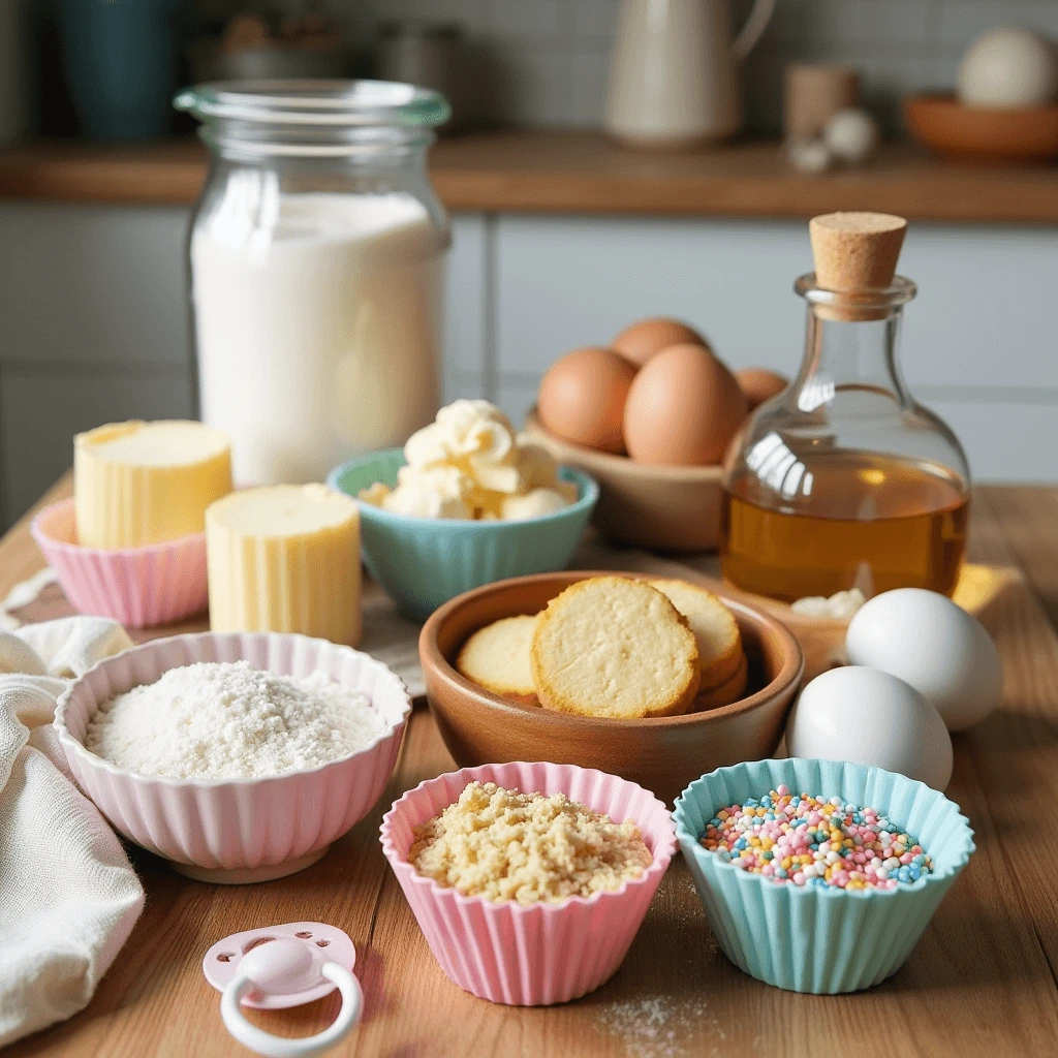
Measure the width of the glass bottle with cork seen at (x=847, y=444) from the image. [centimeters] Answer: 9.2 cm
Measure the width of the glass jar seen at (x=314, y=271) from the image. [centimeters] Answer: 11.4 cm
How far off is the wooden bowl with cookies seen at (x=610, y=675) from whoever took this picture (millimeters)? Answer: 723 mm
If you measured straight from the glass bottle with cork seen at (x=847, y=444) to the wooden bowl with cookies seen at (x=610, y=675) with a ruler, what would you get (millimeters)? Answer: 192 mm
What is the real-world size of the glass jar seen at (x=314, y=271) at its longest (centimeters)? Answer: 18.1 cm
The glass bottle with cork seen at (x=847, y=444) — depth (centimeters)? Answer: 86.2 cm
